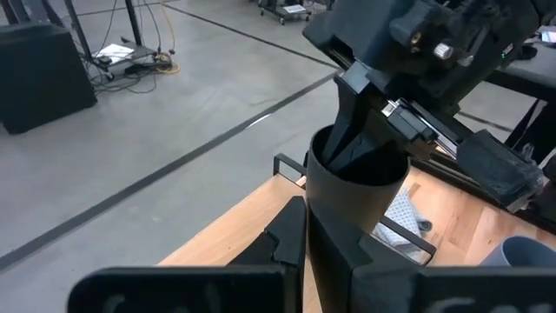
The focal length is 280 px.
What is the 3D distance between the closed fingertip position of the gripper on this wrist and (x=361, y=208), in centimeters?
10.4

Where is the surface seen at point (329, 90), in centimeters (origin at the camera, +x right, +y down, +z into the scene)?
(42.7, -59.8, 245.1)

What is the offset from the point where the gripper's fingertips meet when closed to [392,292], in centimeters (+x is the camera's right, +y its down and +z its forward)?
(0.6, 0.1, -6.8)

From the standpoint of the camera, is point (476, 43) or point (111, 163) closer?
point (476, 43)

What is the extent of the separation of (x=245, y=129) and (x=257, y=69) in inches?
40.84

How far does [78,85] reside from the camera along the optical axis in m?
1.98

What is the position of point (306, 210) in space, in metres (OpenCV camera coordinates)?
(0.008, 0.017, 0.092)

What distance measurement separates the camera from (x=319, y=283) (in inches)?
3.31

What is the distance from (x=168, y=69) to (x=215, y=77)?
1.546 ft

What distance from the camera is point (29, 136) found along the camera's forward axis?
1714 mm

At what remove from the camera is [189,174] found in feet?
5.09

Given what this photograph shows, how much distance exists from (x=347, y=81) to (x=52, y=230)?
1.49 metres

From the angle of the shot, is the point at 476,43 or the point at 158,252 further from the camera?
the point at 158,252

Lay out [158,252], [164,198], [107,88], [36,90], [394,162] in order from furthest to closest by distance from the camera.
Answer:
[107,88], [36,90], [164,198], [158,252], [394,162]

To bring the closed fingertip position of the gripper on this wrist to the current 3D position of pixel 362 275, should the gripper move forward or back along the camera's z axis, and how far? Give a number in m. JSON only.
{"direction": "back", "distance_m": 0.055}

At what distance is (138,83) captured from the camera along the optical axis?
92.90 inches

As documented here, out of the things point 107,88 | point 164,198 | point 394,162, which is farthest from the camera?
point 107,88

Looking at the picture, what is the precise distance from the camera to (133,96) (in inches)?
86.79

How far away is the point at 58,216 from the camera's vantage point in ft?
4.15

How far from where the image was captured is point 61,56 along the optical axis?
1.84 meters

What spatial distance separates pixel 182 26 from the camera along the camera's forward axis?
354.9 centimetres

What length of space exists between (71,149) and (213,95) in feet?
3.46

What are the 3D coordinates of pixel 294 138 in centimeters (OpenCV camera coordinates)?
(9.0, -14.0, 190.3)

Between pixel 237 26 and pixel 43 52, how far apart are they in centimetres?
242.6

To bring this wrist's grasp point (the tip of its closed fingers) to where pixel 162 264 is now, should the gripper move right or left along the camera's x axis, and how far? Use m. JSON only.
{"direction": "left", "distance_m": 0.121}

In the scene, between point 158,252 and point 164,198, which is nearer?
point 158,252

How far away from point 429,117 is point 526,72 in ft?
2.70
